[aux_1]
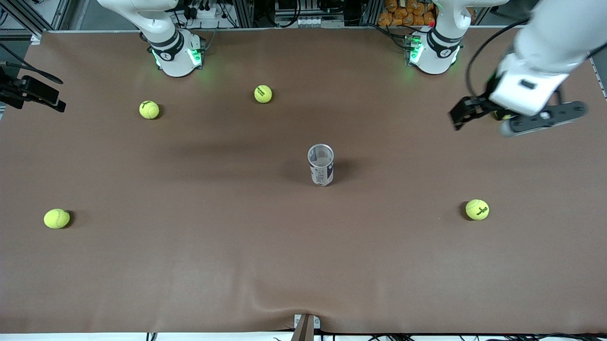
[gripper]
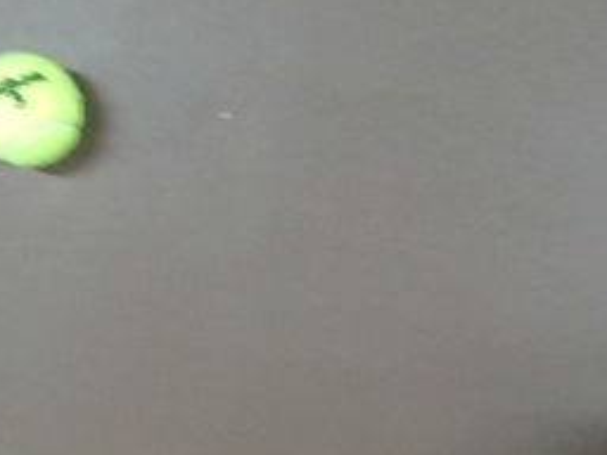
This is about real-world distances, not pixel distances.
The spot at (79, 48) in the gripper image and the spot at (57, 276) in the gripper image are 14.9 cm apart.
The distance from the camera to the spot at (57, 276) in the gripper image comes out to 61.4 cm.
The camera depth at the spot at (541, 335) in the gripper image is 60.5 cm.
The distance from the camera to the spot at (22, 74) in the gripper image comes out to 55.6 cm.
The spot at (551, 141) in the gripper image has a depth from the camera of 60.0 cm.
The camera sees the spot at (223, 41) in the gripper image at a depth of 60.5 cm.
